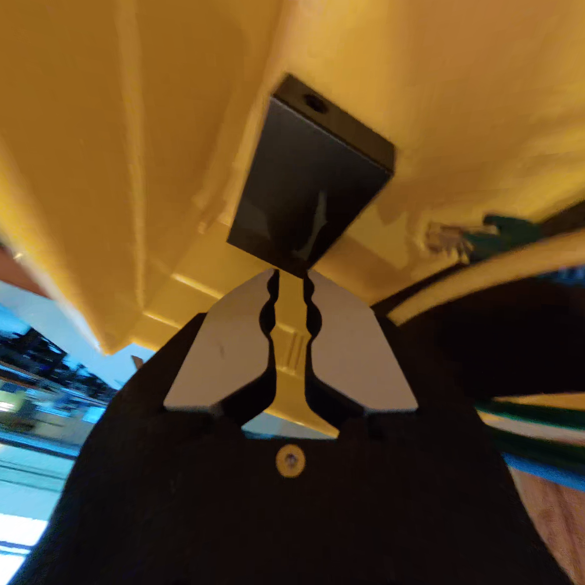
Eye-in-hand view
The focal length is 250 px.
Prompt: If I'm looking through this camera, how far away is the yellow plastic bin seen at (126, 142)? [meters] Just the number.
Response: 0.049

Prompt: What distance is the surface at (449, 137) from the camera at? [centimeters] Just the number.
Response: 9.7

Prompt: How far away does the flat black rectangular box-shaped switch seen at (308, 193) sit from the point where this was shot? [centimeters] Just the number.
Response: 10.7

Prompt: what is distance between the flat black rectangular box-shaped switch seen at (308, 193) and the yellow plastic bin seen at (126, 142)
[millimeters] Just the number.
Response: 71

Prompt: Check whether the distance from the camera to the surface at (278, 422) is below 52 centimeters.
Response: no

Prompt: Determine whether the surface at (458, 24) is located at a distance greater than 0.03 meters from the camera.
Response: yes

